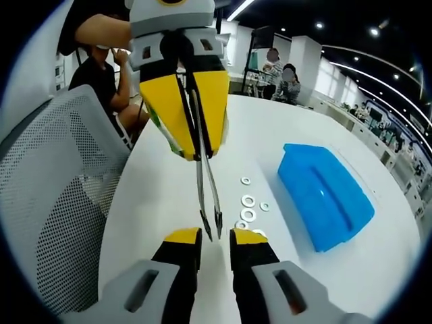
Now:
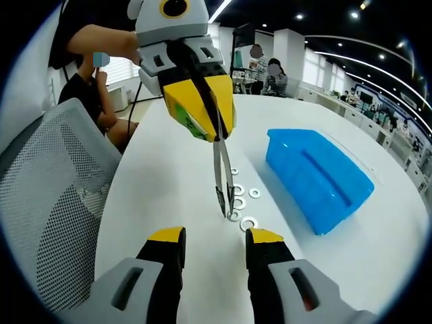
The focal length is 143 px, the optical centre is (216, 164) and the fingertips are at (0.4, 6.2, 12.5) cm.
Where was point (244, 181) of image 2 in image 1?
[255, 193]
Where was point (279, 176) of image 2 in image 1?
[289, 191]
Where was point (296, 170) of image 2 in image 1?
[305, 187]
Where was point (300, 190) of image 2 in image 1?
[307, 208]
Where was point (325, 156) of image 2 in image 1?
[333, 175]
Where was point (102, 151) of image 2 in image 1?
[111, 142]
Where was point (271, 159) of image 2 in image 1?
[283, 173]
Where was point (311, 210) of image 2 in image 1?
[315, 228]
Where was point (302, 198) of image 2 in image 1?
[308, 215]
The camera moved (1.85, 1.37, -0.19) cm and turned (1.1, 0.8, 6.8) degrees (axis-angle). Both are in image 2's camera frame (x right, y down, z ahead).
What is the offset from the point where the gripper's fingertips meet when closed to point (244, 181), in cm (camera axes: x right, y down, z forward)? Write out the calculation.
Same point in image 1: (255, 193)
Lens distortion: too large to triangulate
Estimated depth ≈ 19.2 cm
Right of the camera = (x - centre x) × depth / focal length = (244 - 216) × 19.2 / 143 = 3.8 cm
Down from the camera = (y - centre y) × depth / focal length = (181 - 164) × 19.2 / 143 = 2.3 cm
Offset = (right, down, depth) - fingertips = (3.8, 2.3, 19.2) - (0.4, 6.2, 12.5) = (3.4, -3.9, 6.7) cm
Between the fingers? no
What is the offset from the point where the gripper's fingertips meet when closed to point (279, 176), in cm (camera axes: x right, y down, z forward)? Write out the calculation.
Same point in image 1: (289, 191)
Lens distortion: too large to triangulate
Estimated depth ≈ 19.7 cm
Right of the camera ≈ 9.2 cm
Down from the camera ≈ 1.7 cm
Offset = (right, down, depth) - fingertips = (9.2, 1.7, 19.7) - (0.4, 6.2, 12.5) = (8.8, -4.5, 7.2) cm
Between the fingers? no
